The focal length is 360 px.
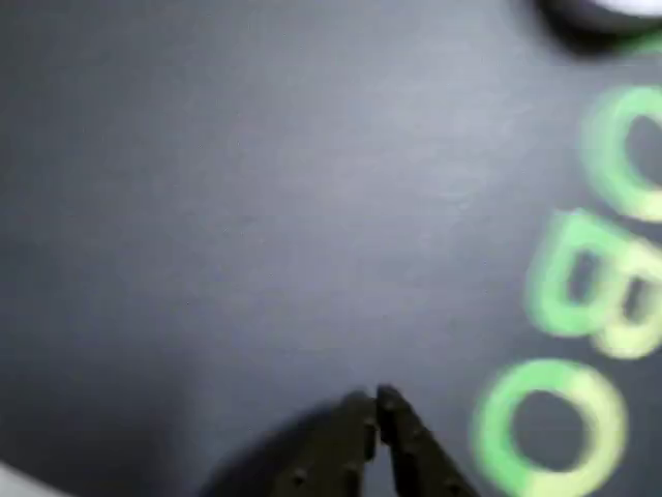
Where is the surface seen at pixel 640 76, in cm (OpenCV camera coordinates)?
(9.4, -5.3, 10.6)

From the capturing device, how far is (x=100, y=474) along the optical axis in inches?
3.68

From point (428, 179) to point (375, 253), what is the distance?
2.5 cm

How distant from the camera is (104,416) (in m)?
0.092

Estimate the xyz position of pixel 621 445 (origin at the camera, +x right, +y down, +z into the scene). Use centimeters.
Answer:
(9.2, 6.1, 11.1)

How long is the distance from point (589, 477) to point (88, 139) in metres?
0.172

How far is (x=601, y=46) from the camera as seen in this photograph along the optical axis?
104 mm

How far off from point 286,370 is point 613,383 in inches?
3.96

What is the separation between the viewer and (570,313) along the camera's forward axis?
4.20 inches

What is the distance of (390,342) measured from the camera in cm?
10.1

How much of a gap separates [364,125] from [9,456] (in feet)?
0.416

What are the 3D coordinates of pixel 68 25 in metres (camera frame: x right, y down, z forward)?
(-0.063, -0.055, 0.085)

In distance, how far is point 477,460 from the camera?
0.346ft

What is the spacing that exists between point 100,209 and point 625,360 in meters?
0.155

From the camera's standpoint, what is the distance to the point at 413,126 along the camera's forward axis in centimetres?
9.8

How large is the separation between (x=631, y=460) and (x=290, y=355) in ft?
0.378

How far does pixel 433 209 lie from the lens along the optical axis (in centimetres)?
9.9

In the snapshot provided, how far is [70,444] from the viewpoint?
92mm
